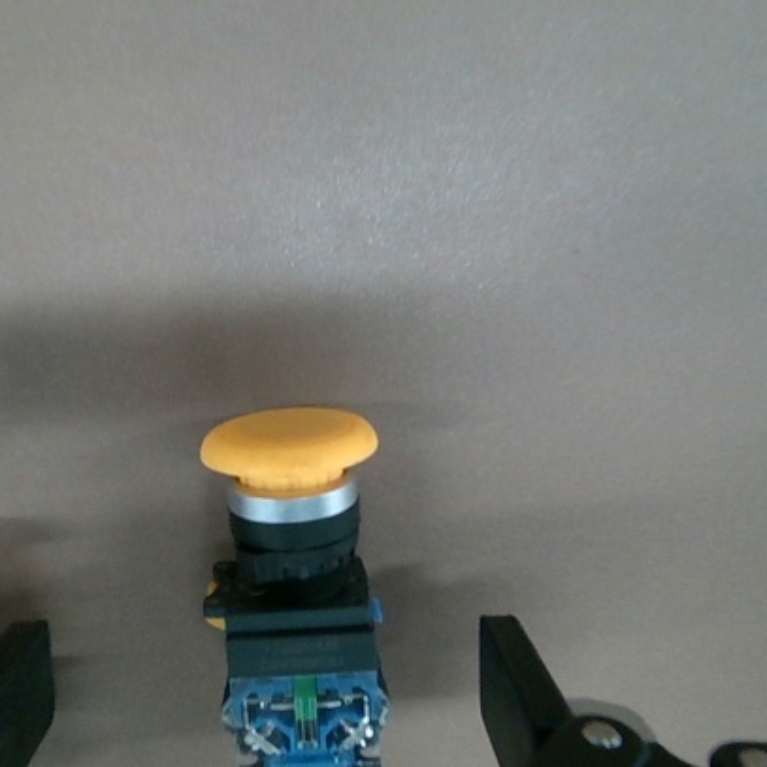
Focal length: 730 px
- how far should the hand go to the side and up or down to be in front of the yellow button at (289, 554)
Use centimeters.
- 0.5 centimetres to the right, then 1.8 centimetres up
